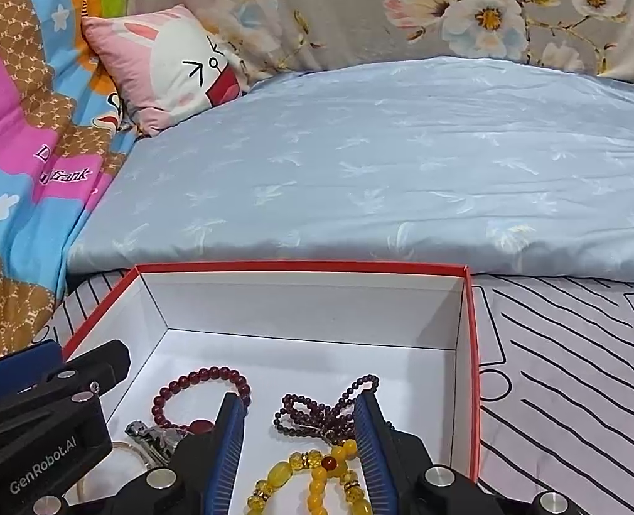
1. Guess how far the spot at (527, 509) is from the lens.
About 0.063 m.
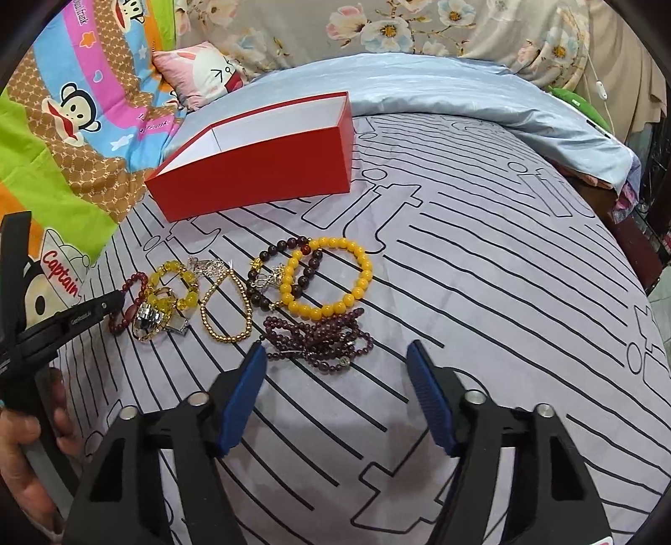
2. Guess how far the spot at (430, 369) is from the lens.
About 0.091 m.
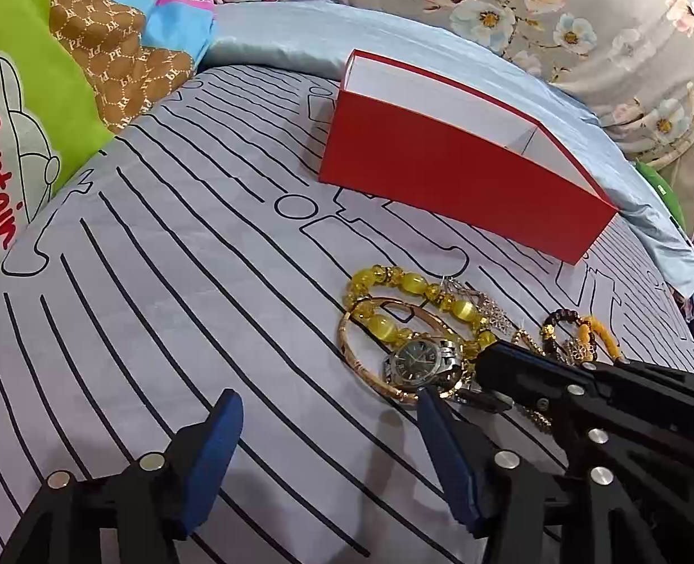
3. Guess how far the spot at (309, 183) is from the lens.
About 0.220 m.
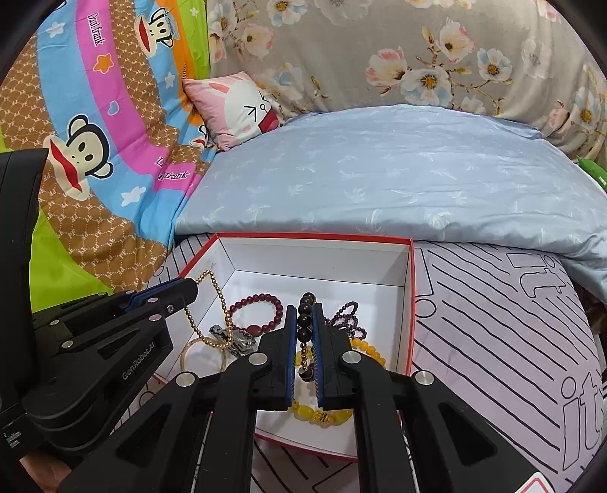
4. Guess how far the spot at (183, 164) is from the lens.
About 0.538 m.
